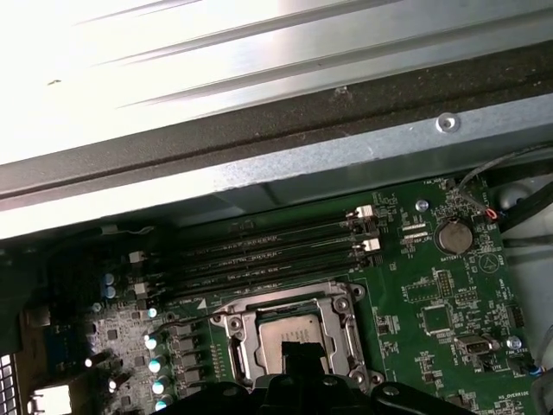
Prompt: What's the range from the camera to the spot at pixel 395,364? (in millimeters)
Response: 215

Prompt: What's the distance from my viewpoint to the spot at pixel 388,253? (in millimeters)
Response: 221

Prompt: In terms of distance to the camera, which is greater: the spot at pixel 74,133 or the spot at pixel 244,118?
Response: spot at pixel 74,133

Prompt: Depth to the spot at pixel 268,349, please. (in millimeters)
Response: 216

